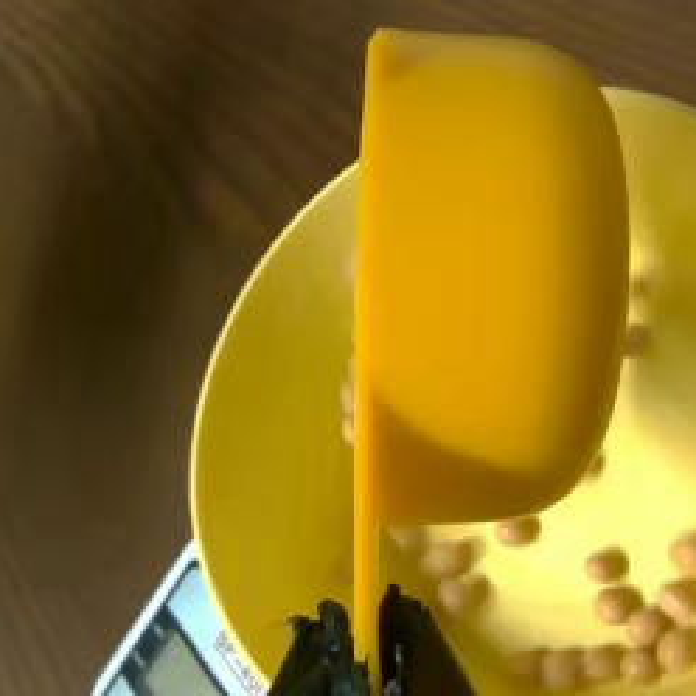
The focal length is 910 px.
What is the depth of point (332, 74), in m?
0.33
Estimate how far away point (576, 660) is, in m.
0.16
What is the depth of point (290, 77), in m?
0.34
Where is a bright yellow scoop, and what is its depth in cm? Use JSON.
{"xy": [492, 206], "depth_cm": 9.8}
